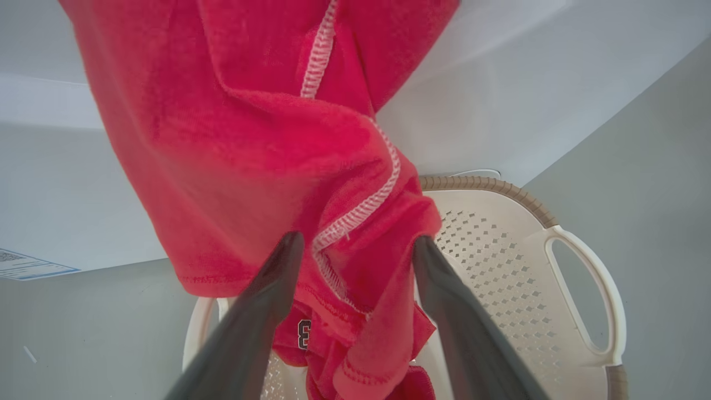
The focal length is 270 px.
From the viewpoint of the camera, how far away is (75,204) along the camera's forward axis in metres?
0.173

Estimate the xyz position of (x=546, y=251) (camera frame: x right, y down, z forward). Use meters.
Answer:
(0.158, 0.051, 0.223)

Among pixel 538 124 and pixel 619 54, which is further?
pixel 538 124

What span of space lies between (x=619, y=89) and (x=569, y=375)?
0.707 feet

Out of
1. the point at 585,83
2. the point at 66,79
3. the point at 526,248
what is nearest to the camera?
the point at 66,79

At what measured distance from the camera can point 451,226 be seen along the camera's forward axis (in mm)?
280

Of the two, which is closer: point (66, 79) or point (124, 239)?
point (66, 79)

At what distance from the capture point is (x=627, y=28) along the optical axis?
131 mm

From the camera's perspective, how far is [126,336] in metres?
0.293

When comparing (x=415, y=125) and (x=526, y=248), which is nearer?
(x=415, y=125)

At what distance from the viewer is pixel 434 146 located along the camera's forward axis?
0.651ft

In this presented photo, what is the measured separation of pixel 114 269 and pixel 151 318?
0.081 metres

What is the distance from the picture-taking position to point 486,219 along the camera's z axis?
0.255m

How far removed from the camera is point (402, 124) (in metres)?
0.168

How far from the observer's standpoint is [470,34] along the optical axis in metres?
0.119

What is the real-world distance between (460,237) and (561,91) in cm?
16.7

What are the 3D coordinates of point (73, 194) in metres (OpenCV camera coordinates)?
(-0.177, 0.003, 0.162)

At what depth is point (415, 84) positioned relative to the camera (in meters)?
0.141

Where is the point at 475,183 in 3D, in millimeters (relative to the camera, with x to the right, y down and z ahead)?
(104, -6, 235)

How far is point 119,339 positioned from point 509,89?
1.446 feet

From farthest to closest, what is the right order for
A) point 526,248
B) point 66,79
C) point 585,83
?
point 526,248 → point 585,83 → point 66,79

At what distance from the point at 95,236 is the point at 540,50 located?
1.137ft

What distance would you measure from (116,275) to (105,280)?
0.50 inches
